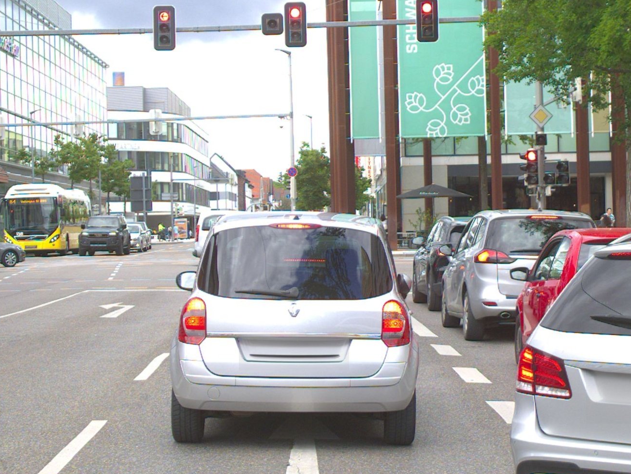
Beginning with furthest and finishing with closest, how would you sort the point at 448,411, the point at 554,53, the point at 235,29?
1. the point at 235,29
2. the point at 554,53
3. the point at 448,411

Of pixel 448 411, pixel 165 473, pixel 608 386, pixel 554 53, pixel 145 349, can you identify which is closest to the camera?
pixel 608 386

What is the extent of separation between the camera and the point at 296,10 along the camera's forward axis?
38413 mm

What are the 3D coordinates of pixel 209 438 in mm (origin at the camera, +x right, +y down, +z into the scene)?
(-706, 1331, 11016)

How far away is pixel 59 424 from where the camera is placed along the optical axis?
1214cm

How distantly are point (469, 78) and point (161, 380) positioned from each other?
179 feet

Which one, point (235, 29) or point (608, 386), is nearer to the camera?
point (608, 386)

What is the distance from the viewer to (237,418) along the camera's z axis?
37.3 feet

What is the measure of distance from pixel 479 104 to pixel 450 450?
191 ft

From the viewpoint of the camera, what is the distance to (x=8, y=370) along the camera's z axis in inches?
639

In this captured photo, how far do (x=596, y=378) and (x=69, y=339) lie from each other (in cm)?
1367

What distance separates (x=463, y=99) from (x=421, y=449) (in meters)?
58.4

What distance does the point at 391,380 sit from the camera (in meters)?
10.7

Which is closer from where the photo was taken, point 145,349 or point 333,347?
point 333,347

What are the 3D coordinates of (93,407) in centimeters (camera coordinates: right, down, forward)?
(-177, 135, 1320)

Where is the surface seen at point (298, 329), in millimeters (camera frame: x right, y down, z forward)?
(-110, 595, 10709)

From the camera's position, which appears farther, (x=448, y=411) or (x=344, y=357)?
(x=448, y=411)

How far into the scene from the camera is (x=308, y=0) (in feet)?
126

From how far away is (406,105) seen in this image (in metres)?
68.6

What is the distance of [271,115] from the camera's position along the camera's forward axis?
227ft

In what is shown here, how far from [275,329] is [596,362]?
3.69m

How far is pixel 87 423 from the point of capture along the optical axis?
1220 cm

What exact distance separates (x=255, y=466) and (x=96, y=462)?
3.23 feet
